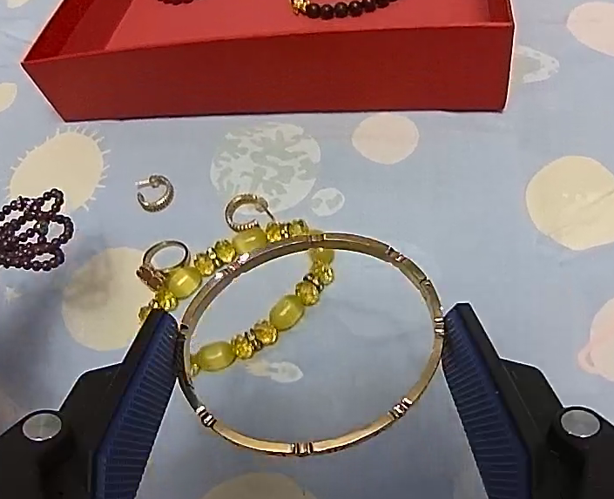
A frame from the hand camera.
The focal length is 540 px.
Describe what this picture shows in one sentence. A gripper holds a thin gold-coloured bangle above a pale blue patterned cloth, with other jewellery and an open red box lying nearby.
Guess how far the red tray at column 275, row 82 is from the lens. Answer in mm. 232 mm
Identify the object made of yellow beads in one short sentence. It is a beaded bracelet.
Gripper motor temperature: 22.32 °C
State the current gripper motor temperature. 22.32 °C
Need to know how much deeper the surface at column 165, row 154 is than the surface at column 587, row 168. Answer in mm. 51 mm
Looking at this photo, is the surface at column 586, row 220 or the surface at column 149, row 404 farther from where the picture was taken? The surface at column 586, row 220
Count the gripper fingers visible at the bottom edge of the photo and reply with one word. Two
